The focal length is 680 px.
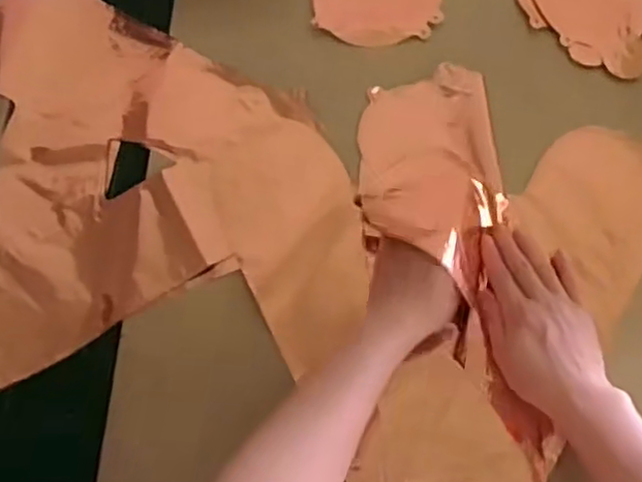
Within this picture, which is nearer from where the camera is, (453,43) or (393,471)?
(393,471)

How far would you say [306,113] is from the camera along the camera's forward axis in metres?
0.63

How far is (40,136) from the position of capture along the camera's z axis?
25.28 inches

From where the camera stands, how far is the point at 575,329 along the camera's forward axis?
19.94 inches

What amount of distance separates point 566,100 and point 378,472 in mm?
376

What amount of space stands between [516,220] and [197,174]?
0.28m

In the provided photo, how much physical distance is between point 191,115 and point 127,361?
23.2 centimetres

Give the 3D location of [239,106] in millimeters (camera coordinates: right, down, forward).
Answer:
(-74, -124, 638)

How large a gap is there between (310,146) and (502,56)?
0.20 meters

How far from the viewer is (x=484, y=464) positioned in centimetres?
50.4

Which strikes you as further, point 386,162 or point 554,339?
point 386,162

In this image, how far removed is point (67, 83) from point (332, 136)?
0.26 metres

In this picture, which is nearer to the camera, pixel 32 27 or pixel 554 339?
pixel 554 339

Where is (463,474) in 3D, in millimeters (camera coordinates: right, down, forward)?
(108, 176, 504)

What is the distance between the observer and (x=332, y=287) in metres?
0.57

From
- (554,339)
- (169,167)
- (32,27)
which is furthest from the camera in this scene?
(32,27)

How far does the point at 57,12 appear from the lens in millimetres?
696

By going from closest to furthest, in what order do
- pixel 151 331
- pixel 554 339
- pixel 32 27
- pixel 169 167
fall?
pixel 554 339 → pixel 151 331 → pixel 169 167 → pixel 32 27

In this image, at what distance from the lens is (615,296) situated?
55.1cm

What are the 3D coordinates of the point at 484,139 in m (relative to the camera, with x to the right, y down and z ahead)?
(0.147, -0.090, 0.603)

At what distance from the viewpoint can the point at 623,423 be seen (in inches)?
17.85

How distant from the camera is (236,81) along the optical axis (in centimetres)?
64.5

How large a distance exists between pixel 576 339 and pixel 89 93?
492 mm
